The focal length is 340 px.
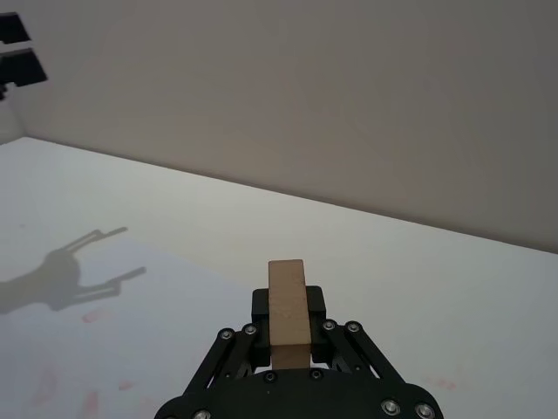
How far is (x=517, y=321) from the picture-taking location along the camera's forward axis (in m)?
0.290

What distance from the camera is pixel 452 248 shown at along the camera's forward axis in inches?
14.24

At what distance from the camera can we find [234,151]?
48.1 centimetres

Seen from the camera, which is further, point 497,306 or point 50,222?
point 50,222

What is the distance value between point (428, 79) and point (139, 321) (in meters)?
0.348

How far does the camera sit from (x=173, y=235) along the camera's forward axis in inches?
15.43

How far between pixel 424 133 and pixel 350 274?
16.5cm

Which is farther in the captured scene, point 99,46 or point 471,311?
point 99,46

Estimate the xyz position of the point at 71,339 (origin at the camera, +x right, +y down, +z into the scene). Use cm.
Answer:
(-17.9, 11.1, 29.0)

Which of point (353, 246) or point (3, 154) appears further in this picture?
point (3, 154)

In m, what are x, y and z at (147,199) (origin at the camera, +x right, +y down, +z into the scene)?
(-0.177, -0.013, 0.455)

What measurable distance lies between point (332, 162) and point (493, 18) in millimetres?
205

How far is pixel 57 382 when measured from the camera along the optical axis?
26.0cm

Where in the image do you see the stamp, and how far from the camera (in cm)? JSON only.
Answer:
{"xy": [286, 285], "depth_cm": 15.6}

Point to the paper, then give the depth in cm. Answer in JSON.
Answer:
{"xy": [105, 349], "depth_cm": 28.1}

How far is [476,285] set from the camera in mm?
320

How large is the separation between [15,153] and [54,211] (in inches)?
10.40

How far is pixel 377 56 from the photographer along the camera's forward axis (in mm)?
334

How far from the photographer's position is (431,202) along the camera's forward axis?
386mm
